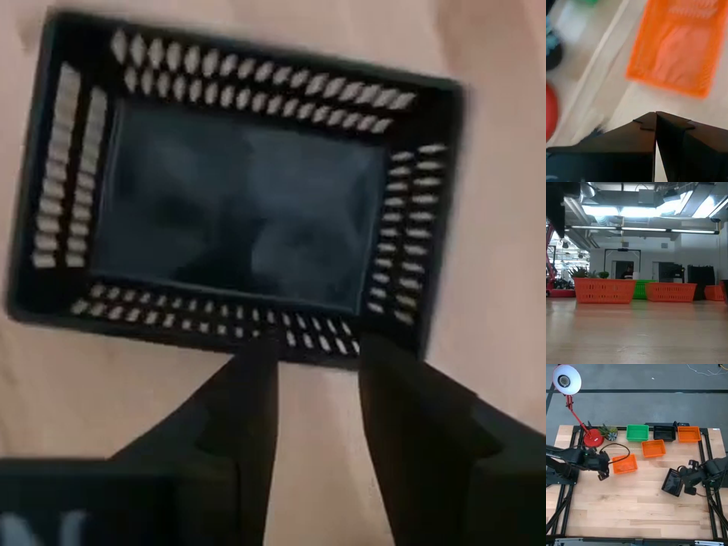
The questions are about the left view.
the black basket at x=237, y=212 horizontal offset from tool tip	Left 0.028 m.
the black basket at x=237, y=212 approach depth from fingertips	0.127 m.
